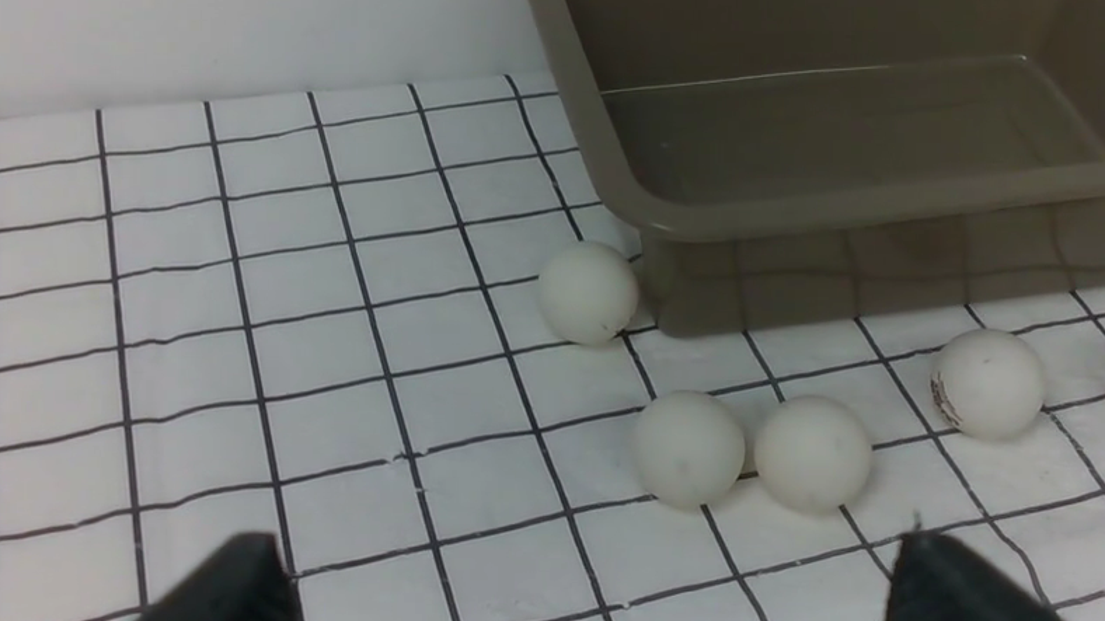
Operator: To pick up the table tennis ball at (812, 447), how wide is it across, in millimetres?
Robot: roughly 40 mm
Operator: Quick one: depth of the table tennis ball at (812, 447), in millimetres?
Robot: roughly 435 mm
